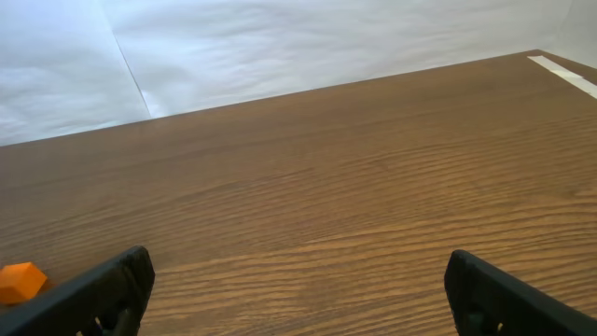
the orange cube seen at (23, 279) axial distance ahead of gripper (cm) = 13.1
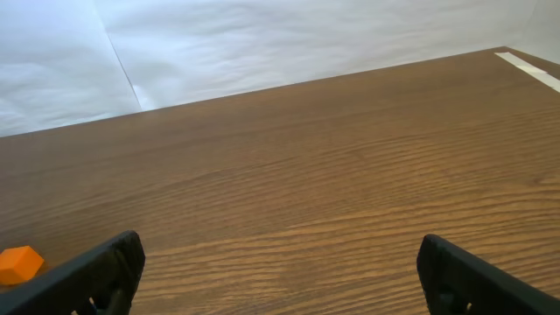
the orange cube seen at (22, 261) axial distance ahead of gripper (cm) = 13.1
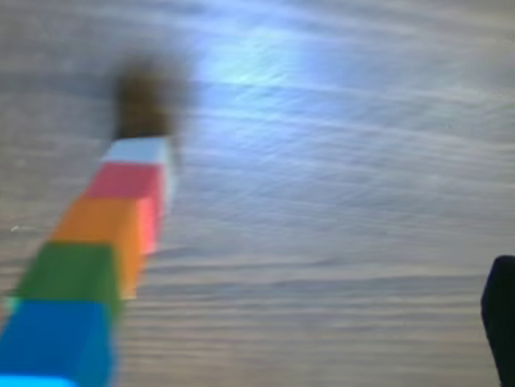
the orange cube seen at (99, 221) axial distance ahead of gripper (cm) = 6.7
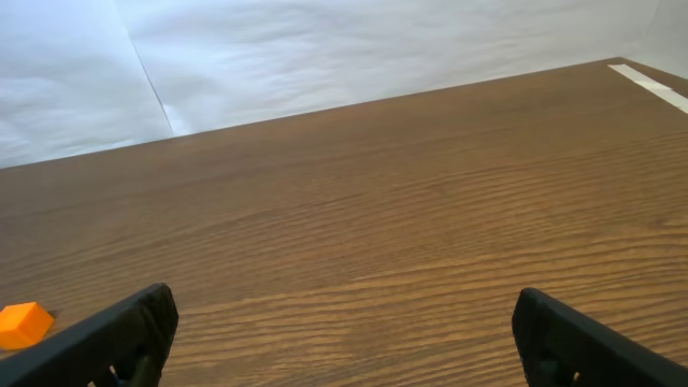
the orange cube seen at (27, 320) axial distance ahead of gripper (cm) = 13.1
